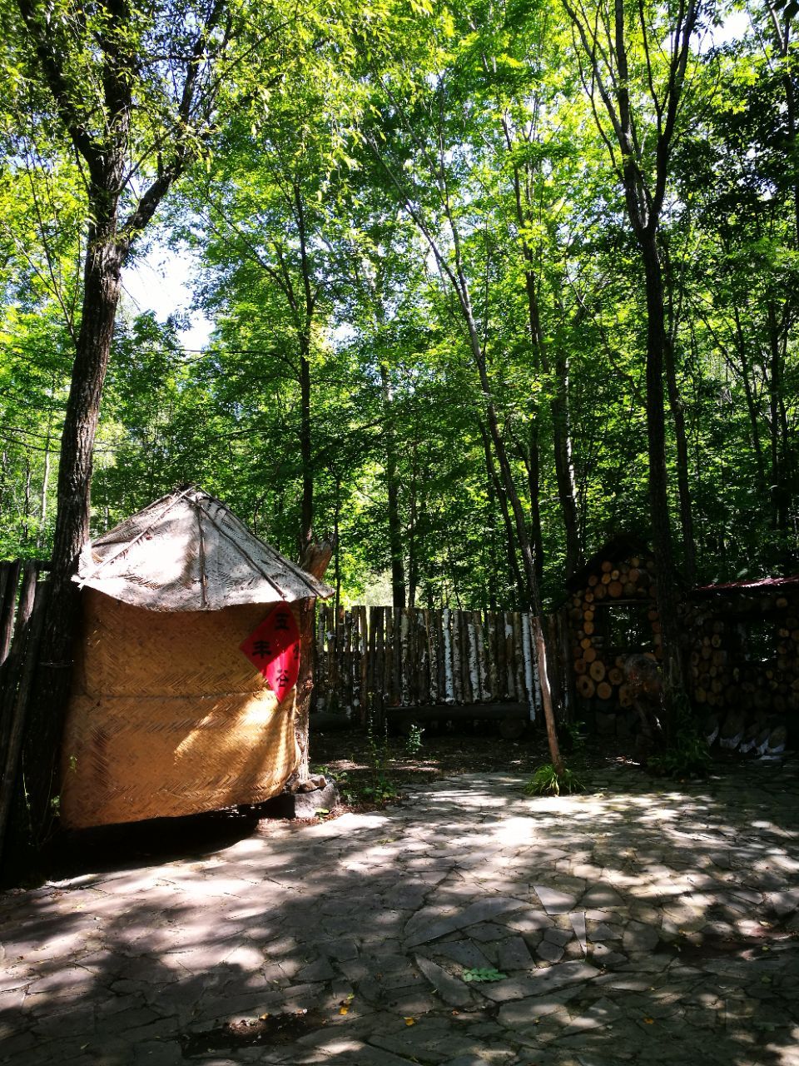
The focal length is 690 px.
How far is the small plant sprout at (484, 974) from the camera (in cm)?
314.3
